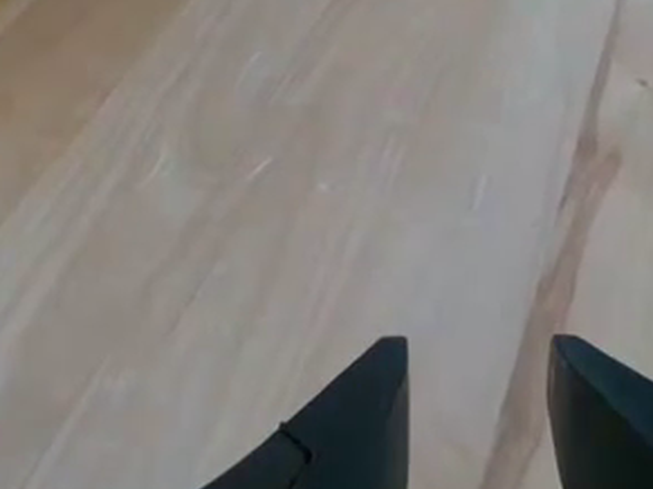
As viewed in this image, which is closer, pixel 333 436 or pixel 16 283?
pixel 333 436

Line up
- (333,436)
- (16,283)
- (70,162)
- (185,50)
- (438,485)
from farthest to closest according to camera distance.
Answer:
(185,50), (70,162), (16,283), (438,485), (333,436)

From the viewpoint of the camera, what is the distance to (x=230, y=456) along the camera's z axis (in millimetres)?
166

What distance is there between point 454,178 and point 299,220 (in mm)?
46

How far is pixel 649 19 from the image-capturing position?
9.63 inches

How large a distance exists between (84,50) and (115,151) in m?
0.05

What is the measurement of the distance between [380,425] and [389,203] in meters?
0.13

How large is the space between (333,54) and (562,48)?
0.252 feet

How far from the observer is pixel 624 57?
23.4 centimetres

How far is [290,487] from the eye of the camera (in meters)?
0.06

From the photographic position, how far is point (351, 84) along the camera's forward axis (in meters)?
0.23

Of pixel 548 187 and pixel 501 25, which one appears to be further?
pixel 501 25

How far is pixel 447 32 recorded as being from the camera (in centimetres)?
24.4

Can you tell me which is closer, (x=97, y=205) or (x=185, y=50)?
(x=97, y=205)

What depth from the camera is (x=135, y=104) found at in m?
0.23

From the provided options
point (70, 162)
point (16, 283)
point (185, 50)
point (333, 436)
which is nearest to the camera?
point (333, 436)

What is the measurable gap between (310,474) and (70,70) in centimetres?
20.7

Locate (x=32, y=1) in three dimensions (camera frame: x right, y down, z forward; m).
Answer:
(-0.100, -0.084, 0.263)

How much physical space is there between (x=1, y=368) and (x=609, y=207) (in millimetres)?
163

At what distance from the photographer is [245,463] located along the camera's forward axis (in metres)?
0.07

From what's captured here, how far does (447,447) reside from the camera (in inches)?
6.43

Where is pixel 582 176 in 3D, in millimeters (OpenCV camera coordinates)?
(75, -20, 206)

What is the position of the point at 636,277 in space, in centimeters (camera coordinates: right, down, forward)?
(8.3, 0.9, 18.5)
